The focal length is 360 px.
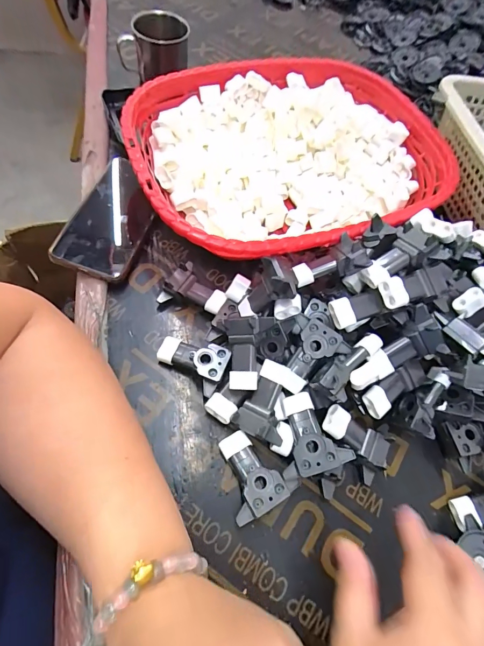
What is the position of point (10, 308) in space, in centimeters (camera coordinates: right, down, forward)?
(-17.9, -1.1, 28.2)

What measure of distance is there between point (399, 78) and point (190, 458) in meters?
0.685

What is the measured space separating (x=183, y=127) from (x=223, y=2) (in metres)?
0.471

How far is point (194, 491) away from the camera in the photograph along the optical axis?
304mm

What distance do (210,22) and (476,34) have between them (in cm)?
46.9

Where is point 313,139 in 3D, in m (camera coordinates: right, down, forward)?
(0.089, -0.228, 0.453)

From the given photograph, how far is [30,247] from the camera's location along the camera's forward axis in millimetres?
614

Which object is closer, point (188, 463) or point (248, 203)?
point (188, 463)

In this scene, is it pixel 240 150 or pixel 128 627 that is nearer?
pixel 128 627

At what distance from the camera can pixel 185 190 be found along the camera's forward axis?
386 mm

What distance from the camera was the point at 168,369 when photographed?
0.353 metres

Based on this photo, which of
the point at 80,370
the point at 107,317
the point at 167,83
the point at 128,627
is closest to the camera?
the point at 128,627

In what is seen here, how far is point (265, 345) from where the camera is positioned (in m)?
0.334

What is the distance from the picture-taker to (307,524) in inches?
11.95

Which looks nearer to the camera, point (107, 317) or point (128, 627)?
point (128, 627)

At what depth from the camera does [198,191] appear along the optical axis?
0.395m

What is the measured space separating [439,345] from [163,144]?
13.29 inches

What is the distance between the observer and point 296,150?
45.3 cm

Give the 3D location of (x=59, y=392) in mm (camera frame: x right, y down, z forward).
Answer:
(-127, 48, 254)

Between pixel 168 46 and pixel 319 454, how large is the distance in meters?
0.541

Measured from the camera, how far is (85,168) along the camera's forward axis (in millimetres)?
440

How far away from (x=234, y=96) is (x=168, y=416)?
37.2cm

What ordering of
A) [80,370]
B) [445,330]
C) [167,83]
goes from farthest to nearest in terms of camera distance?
1. [167,83]
2. [445,330]
3. [80,370]
